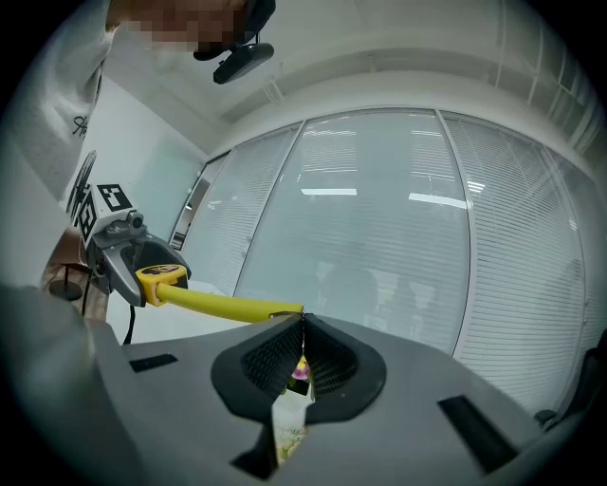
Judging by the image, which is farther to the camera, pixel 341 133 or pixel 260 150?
pixel 260 150

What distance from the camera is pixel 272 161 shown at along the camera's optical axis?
1040 mm

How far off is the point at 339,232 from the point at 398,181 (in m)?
0.379

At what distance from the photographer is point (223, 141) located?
1.881 metres

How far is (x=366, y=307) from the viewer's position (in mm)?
494

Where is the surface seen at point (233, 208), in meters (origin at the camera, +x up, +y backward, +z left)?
(0.274, -1.051, 0.562)

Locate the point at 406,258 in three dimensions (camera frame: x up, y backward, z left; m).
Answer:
(-0.059, -0.481, -0.386)

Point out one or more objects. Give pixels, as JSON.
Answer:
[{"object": "tape", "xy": [223, 307]}, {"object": "case", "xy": [162, 276]}]

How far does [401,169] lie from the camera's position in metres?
0.588

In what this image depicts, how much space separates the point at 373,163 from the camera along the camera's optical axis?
2.179 feet

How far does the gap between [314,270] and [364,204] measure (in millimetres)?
376

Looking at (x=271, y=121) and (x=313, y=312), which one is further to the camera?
(x=271, y=121)

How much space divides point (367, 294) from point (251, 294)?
57.7 centimetres

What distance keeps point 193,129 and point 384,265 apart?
3.191m

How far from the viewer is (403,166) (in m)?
0.587

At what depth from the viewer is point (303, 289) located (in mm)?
621

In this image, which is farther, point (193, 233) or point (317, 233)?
point (193, 233)

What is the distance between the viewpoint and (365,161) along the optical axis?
68.6 centimetres
